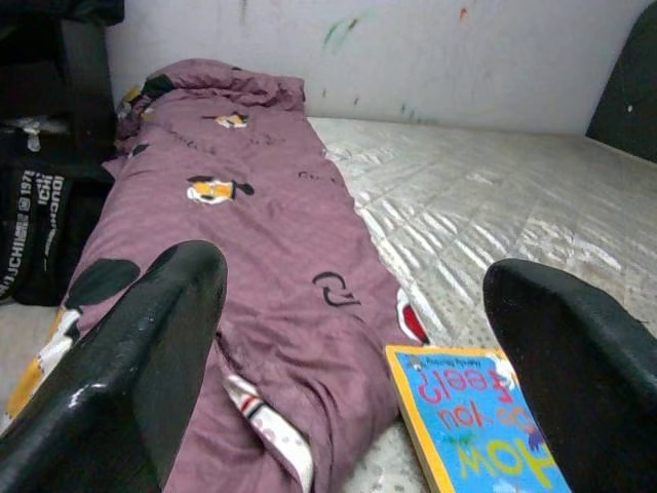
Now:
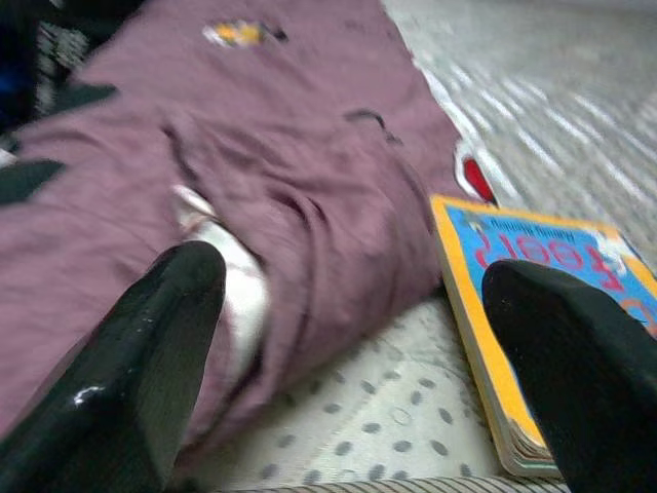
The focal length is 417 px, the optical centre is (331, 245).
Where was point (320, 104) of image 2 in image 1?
[297, 268]
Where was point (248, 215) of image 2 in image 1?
[288, 400]
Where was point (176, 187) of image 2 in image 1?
[230, 377]
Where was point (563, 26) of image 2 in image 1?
[462, 150]
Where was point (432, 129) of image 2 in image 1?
[379, 285]
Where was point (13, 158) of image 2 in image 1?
hidden
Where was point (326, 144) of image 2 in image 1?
[317, 327]
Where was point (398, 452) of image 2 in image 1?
out of view
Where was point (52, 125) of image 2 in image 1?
[104, 313]
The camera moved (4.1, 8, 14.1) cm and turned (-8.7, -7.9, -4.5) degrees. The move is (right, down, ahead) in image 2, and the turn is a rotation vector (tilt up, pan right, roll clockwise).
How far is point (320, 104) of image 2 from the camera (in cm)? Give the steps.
Match in image 1: (297, 268)
Lens distortion: small
Without the rotation = (297, 268) rotated by (8.7, 7.9, 4.5) degrees = (355, 204)
Disparity in y = 204 - 104 = 100 px
Pixels from centre = 204 - 245 = -41 px
Depth = (focal length × move down - pixels from centre × move ahead) / disparity = (417 × 8 - (-41) × 14.1) / 100 = (3336 - (-578.1)) / 100 = 3914.1 / 100 = 39.1 cm
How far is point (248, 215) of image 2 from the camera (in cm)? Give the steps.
Match in image 1: (288, 400)
Lens distortion: small
Without the rotation = (288, 400) rotated by (8.7, 7.9, 4.5) degrees = (337, 329)
Disparity in y = 329 - 215 = 114 px
Pixels from centre = 329 - 245 = 84 px
Depth = (focal length × move down - pixels from centre × move ahead) / disparity = (417 × 8 - 84 × 14.1) / 114 = (3336 - 1184.4) / 114 = 2151.6 / 114 = 18.9 cm
